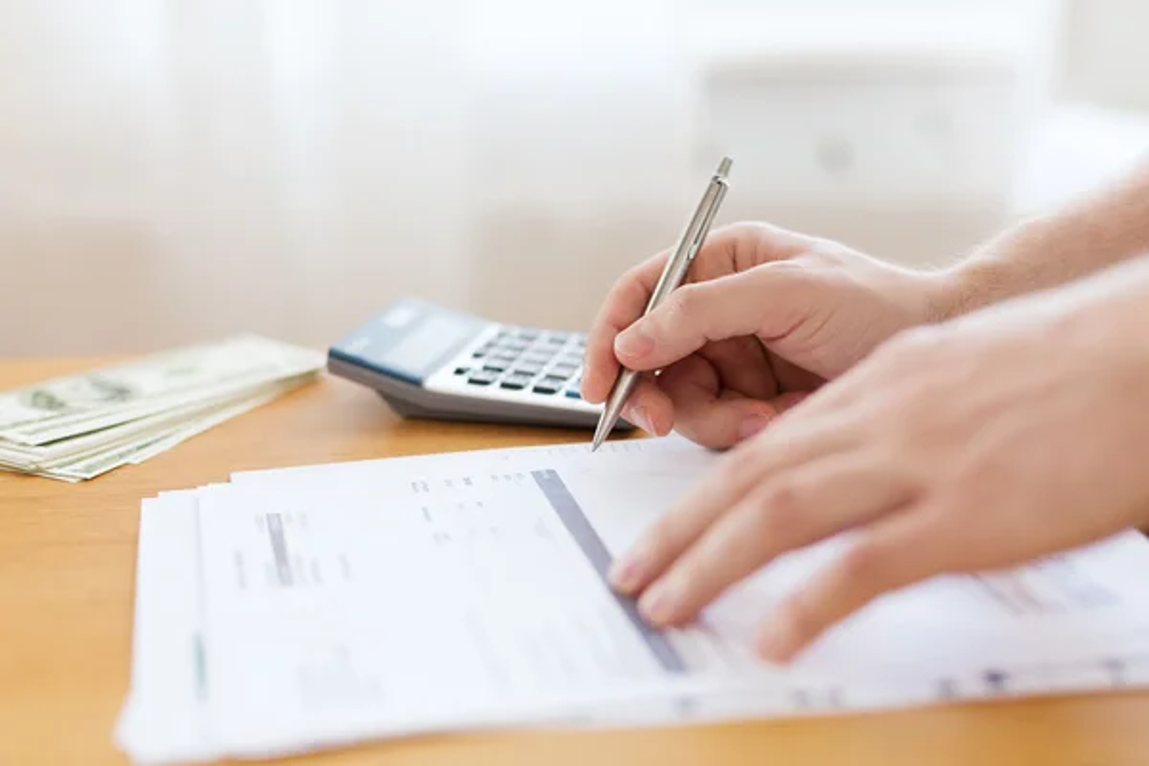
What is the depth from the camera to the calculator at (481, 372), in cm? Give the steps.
Edges: (328, 351), (583, 373)
Actual span parallel to the image plane ≈ 15.6 cm
Span in the image = √((583 - 328)² + (373 - 351)²) = 256 px
Focal length ≈ 1320 px
Distance = focal length × actual span / span in the image = 1320 × 15.6 / 256 = 80.4 cm
